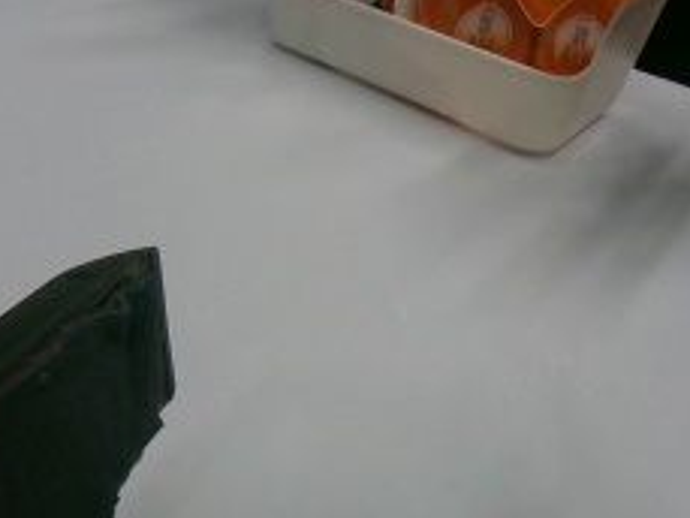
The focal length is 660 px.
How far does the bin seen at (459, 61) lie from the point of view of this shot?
352 mm

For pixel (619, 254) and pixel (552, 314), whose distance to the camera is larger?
pixel (619, 254)

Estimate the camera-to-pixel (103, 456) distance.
76 mm

